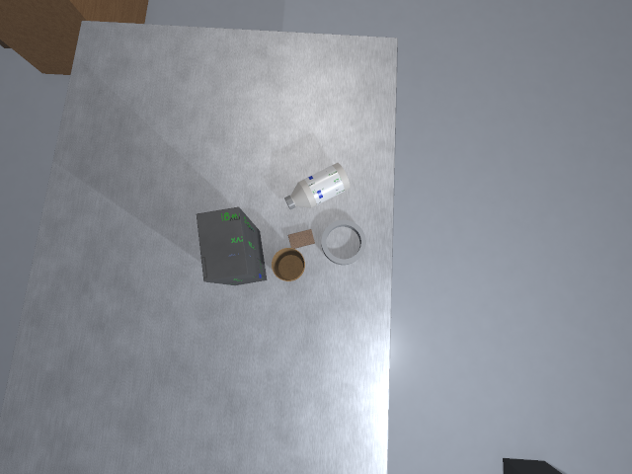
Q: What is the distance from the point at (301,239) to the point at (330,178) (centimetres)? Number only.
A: 14.7
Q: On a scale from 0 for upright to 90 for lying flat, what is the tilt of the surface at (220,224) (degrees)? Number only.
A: 90
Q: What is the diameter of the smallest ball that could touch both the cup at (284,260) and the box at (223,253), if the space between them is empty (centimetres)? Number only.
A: 2.3
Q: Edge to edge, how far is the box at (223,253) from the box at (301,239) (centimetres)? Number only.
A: 6.1
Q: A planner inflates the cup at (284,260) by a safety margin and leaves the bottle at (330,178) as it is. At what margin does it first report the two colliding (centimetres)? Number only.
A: 9.1
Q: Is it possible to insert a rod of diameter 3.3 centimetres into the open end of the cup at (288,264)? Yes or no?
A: Yes
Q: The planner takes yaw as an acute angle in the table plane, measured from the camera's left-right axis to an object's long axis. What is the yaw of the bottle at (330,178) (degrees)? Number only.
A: 28
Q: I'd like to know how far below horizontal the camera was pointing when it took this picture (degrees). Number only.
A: 80
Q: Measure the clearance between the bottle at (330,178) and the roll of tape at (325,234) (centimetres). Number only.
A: 5.0
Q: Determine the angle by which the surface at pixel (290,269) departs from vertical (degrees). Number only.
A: 90
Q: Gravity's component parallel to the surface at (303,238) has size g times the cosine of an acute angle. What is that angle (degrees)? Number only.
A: 89
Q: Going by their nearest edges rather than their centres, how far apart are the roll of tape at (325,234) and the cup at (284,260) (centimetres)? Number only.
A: 4.8
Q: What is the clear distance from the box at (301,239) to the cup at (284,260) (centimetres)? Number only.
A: 1.0
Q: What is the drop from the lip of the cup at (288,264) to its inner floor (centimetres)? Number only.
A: 7.2
